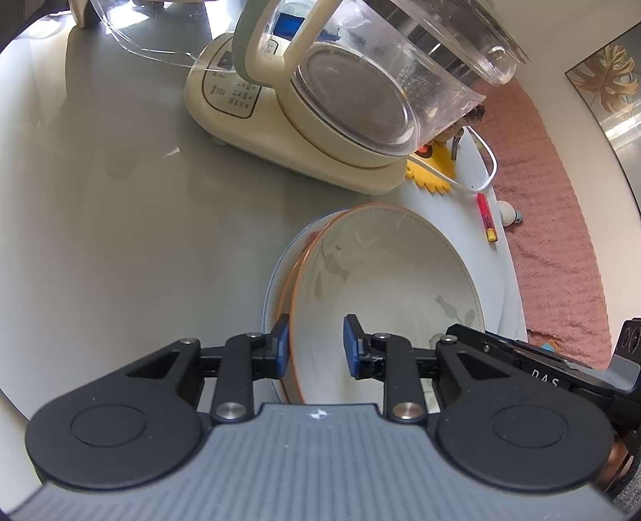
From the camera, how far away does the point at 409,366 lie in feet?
0.274

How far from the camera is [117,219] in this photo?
17.4cm

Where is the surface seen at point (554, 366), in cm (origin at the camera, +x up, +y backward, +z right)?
(-7.1, -13.9, 15.0)

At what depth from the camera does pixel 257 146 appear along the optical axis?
0.714 feet

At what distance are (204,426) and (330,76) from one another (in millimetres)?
261

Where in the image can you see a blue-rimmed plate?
[276, 281]

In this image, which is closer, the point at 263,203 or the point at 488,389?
the point at 488,389

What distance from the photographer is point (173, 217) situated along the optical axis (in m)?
0.196

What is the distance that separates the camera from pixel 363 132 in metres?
0.231

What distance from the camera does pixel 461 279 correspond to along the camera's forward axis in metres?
0.232

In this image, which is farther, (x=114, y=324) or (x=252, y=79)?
(x=252, y=79)

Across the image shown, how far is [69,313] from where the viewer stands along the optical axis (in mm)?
140

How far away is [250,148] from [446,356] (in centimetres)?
19.6

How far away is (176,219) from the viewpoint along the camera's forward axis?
19.6 cm

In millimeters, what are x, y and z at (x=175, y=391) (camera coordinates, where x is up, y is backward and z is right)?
(-34, -65, -36)

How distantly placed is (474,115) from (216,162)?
0.330m

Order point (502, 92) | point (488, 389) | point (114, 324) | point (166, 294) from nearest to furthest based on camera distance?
point (488, 389), point (114, 324), point (166, 294), point (502, 92)

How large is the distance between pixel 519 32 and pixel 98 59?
2019mm
